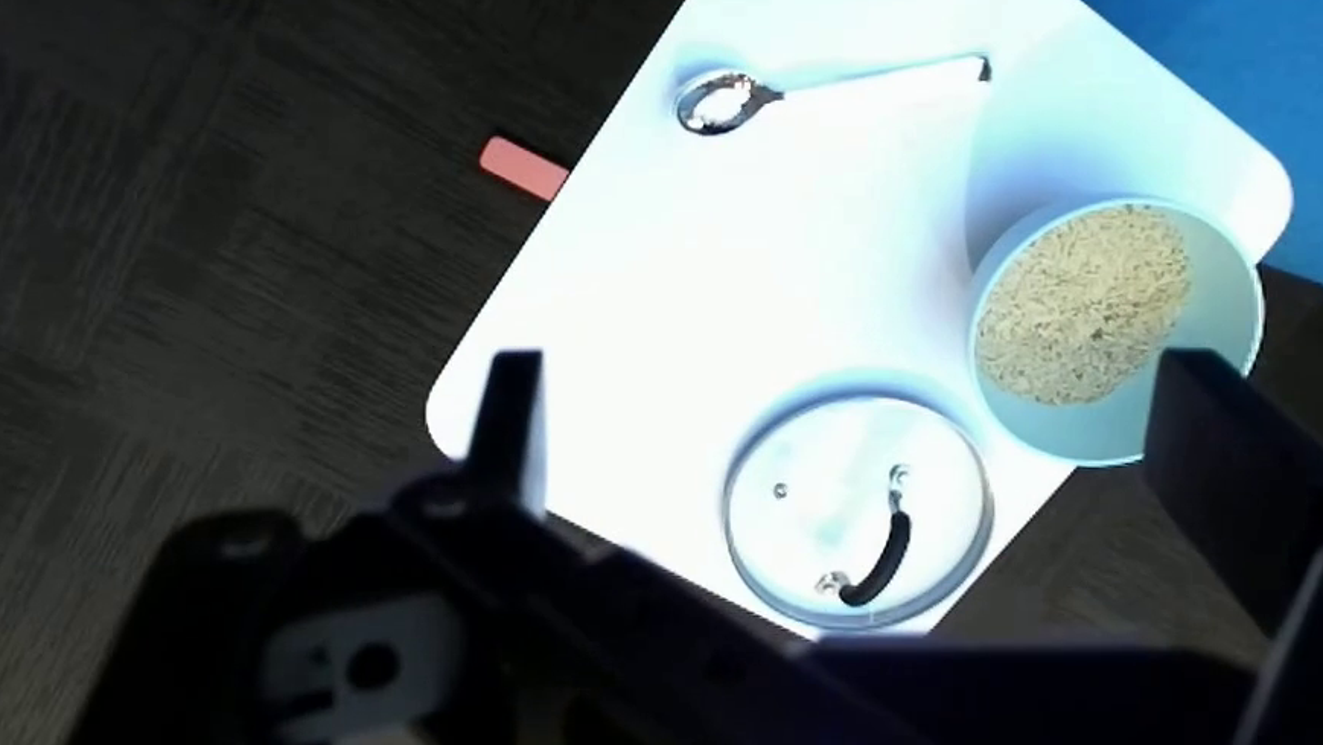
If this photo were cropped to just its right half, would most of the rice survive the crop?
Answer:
Yes.
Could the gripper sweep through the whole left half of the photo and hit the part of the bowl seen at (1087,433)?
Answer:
No.
